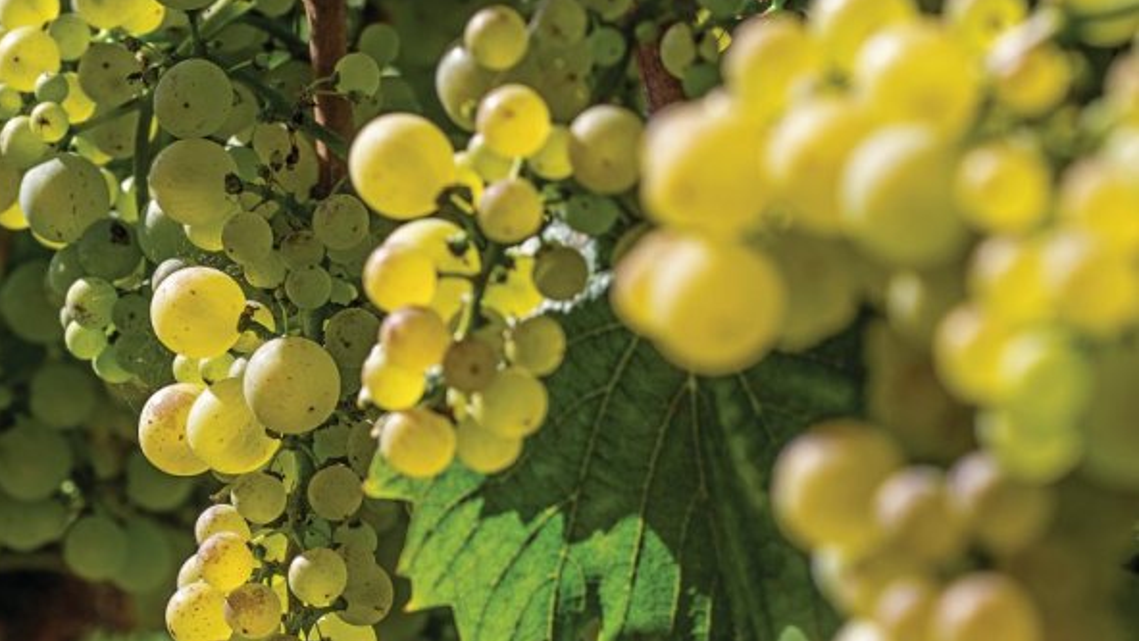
What distance is the grape leaf located at x=635, y=526 from the camera at (millimeters)? Roughly is fine. 465 mm
is the surface at x=914, y=51 behind the surface at x=678, y=424 depth-wise
Write 1 for yes and 0 for no. 0
how far away is the grape located at x=903, y=197 from the yellow grape located at x=714, y=305
(in millimeters) Roughly is fine. 21 mm
Range to the yellow grape located at x=714, y=305 (millimeters)? Roughly is fine. 309 mm
Is the camera closer to the surface at x=1049, y=387 than to the surface at x=201, y=118? Write 1 for yes and 0 for no. 1
